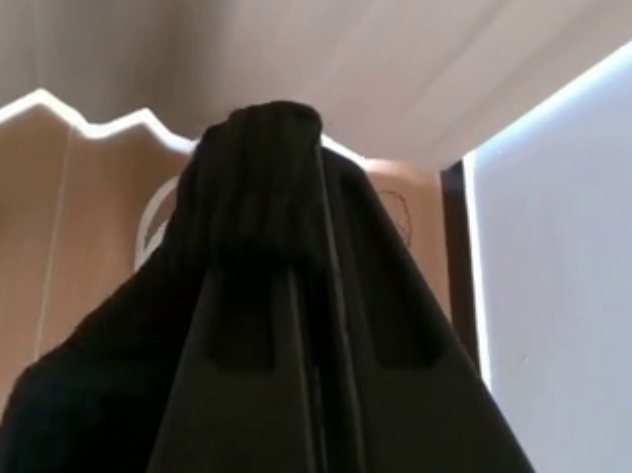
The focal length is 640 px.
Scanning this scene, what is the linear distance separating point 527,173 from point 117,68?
797 mm

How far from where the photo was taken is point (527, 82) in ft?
3.901

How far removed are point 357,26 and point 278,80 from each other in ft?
0.656

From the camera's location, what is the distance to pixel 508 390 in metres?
1.256

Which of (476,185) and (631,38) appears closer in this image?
(631,38)

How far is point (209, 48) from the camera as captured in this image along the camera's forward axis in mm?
1047

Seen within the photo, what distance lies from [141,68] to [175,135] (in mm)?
261

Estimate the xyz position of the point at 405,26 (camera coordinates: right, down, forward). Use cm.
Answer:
(14.1, -33.4, 102.2)

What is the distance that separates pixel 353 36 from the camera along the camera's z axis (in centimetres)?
103.9

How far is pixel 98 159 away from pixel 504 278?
0.850 m

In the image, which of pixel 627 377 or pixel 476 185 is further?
pixel 476 185

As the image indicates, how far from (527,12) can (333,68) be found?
12.70 inches

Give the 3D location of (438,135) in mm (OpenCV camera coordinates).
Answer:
(257, -214, 1384)

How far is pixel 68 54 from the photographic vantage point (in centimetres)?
106.4

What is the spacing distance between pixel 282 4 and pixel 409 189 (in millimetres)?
682

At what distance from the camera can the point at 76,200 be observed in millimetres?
1244

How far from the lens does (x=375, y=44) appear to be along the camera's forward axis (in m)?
1.066

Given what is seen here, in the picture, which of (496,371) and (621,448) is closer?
(621,448)

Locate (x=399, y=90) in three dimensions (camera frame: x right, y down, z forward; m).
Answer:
(0.153, -0.273, 1.203)

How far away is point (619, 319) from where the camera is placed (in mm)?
1042

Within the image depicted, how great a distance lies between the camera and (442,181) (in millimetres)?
1557
